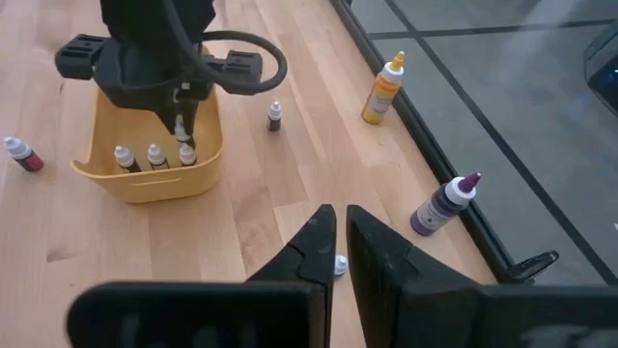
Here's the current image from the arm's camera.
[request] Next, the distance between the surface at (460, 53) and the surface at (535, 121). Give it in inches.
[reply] roughly 26.4 inches
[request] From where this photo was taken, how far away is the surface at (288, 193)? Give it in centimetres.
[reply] Depth: 39.8 centimetres.
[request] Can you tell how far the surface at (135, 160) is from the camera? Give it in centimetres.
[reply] I'd estimate 35.3 centimetres.
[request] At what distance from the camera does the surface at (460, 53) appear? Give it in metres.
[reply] The depth is 2.169 metres.
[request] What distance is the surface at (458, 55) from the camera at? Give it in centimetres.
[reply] That's 215.9 centimetres.
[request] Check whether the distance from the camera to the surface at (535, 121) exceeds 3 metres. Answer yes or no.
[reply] No.
